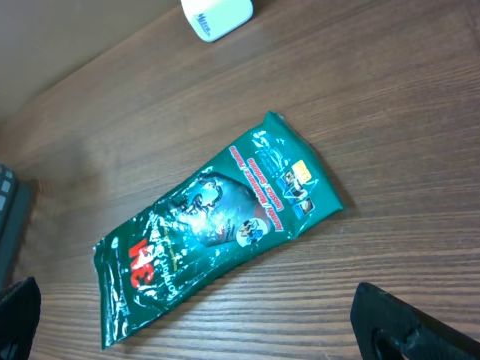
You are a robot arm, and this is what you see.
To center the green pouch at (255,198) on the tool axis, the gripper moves 5.8 centimeters to the right and 8.0 centimeters down.
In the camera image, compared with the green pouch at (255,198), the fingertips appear lower.
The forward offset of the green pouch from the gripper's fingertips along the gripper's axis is 21.5 centimeters.
